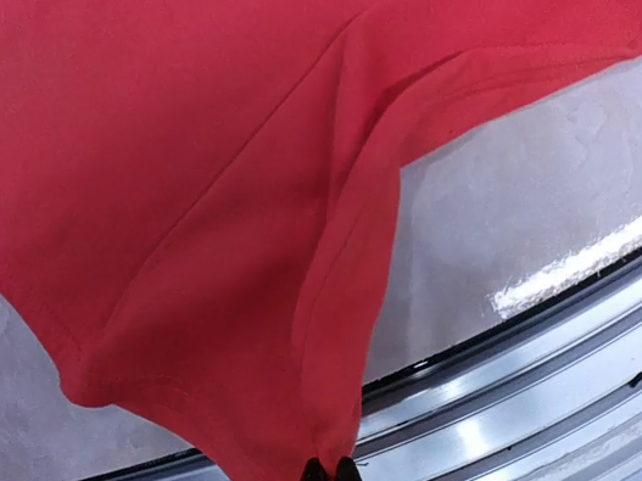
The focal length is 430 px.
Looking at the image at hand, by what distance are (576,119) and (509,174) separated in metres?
0.04

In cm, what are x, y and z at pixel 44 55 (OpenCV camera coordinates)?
(-14.4, -9.9, 18.0)

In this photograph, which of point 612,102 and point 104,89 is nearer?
point 612,102

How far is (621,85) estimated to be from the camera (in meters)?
0.14

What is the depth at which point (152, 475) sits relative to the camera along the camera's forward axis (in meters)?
0.18

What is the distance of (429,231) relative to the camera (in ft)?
0.51

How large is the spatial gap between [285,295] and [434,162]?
0.07 meters

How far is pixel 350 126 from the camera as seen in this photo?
0.15m

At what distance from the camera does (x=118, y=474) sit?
0.18 metres

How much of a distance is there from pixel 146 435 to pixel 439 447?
0.13 meters

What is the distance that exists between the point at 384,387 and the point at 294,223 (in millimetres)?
72

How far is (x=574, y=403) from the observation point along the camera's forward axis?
14.6 centimetres

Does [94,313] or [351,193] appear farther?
[94,313]

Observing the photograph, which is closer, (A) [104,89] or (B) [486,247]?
(B) [486,247]

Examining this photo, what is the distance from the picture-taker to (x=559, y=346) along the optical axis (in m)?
0.15

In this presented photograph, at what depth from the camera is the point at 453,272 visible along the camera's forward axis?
0.15 meters

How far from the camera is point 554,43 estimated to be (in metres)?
0.14

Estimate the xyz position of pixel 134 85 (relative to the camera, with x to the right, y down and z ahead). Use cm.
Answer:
(-8.2, -6.9, 17.0)

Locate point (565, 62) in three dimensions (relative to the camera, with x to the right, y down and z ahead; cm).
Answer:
(9.3, -6.9, 13.7)

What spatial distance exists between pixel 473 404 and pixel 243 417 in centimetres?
9.1
